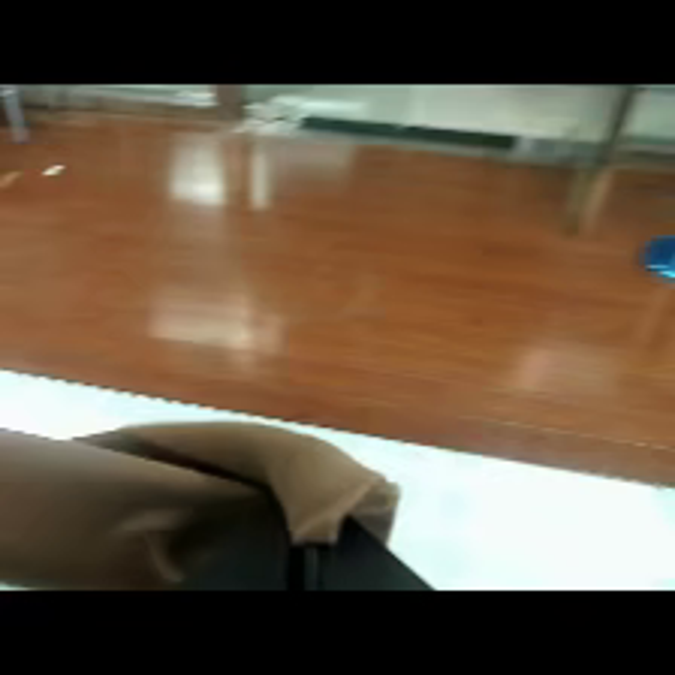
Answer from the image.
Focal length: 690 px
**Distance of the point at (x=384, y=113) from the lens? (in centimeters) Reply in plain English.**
About 159cm from the camera.

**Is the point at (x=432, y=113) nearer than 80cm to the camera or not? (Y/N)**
N.

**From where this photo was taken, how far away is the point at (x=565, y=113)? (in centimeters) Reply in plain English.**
It's roughly 149cm from the lens.

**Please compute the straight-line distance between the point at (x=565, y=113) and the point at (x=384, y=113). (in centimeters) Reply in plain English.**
Close to 39cm.

